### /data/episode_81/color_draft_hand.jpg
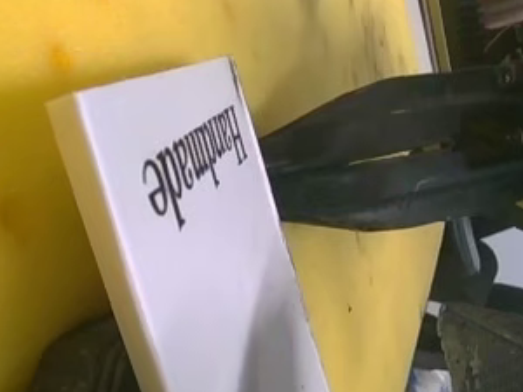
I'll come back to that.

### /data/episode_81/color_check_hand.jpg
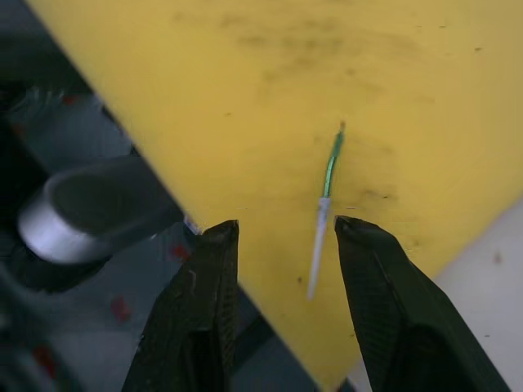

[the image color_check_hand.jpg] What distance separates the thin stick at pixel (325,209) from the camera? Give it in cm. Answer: 14.4 centimeters.
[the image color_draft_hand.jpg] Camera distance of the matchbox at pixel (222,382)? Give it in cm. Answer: 7.2 centimeters.
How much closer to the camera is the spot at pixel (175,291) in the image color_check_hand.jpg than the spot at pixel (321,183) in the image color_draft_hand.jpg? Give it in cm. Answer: 6.9 centimeters.
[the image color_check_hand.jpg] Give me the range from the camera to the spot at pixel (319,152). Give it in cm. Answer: 14.8 centimeters.
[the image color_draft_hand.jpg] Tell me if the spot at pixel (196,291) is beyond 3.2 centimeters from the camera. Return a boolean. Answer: True
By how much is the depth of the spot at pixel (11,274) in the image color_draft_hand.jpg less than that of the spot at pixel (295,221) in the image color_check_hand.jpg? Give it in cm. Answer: 7.0 centimeters.
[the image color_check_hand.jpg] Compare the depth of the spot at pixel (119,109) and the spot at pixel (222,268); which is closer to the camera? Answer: The spot at pixel (222,268).
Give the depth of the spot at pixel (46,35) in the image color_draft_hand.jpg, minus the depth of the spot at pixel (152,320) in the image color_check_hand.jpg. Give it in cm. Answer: 2.6 centimeters.
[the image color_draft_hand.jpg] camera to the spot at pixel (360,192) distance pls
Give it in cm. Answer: 13.7 centimeters.
